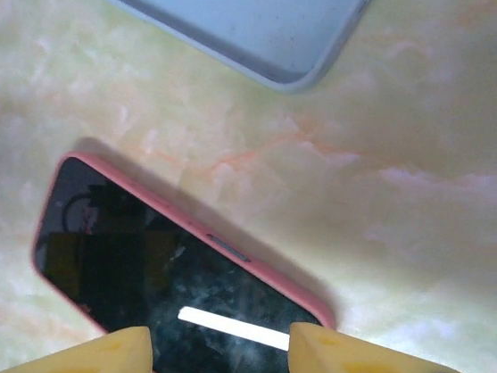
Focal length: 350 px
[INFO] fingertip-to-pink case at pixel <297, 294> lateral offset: right: 30 millimetres
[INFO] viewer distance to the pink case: 131 millimetres
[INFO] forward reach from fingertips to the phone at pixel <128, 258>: 66 millimetres
